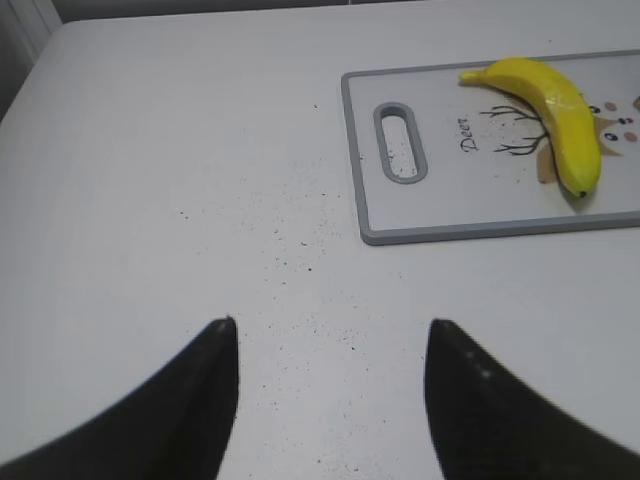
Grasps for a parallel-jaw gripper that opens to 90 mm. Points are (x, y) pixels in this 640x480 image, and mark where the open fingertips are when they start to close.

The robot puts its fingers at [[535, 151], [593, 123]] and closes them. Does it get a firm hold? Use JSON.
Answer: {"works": true}

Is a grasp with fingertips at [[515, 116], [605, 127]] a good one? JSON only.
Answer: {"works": true}

